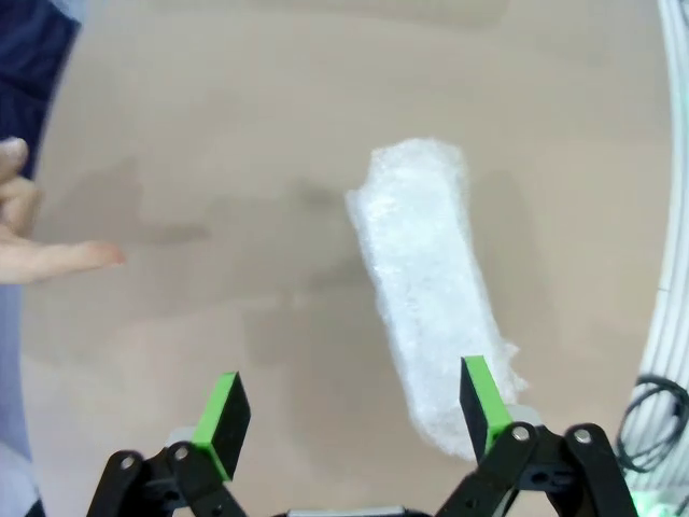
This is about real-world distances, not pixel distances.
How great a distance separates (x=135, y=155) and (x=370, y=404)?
0.281m

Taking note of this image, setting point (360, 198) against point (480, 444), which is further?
point (360, 198)

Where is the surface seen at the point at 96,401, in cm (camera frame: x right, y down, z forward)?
(-24.2, 13.1, 30.6)

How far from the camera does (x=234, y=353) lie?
29.0 centimetres

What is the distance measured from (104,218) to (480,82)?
33.1 centimetres

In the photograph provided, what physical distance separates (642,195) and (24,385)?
64.2 cm

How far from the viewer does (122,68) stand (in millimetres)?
291

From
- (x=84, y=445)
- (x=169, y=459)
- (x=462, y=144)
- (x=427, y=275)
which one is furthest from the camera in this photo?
(x=84, y=445)

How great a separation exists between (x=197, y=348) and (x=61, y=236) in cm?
17.8

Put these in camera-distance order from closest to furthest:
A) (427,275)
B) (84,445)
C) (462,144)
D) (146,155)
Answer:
(427,275)
(462,144)
(146,155)
(84,445)

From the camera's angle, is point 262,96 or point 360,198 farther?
point 262,96

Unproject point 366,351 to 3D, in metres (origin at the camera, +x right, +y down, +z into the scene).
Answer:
(0.014, 0.064, 0.282)

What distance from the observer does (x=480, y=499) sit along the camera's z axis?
0.073 meters

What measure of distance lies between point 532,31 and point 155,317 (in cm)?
39.4

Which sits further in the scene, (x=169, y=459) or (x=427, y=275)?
(x=427, y=275)

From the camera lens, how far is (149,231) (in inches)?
11.52

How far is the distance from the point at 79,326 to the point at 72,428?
0.389 ft

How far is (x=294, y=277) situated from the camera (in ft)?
0.931

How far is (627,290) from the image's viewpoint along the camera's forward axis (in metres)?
0.262

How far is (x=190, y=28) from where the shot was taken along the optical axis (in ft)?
0.932

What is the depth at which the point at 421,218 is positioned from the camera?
0.198 metres

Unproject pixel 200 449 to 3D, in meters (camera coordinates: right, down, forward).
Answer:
(-0.042, 0.052, 0.097)

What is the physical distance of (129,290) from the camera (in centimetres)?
29.7
